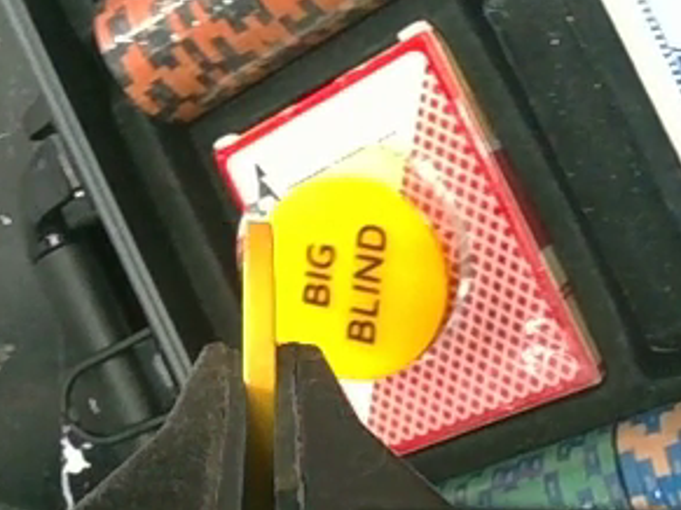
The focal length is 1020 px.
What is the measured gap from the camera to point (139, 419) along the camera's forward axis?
0.294m

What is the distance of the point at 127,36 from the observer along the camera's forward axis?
0.242 meters

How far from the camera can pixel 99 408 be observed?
0.297 metres

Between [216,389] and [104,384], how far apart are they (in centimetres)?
18.5

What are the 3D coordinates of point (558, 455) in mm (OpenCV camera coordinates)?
(49, 45, 235)

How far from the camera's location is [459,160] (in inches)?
9.32

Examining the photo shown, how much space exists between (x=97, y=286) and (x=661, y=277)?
156 mm

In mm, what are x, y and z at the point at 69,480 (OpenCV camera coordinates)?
(-91, 76, 336)

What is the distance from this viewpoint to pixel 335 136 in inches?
9.72

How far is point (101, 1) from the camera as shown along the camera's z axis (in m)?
0.250

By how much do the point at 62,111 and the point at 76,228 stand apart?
0.056m

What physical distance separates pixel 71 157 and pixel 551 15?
0.397 ft

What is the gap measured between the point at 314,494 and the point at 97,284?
8.62 inches

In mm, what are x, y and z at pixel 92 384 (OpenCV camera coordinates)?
(-74, 38, 296)

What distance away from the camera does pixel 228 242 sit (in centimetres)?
25.9

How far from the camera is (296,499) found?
0.290ft

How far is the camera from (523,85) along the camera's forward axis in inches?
9.61
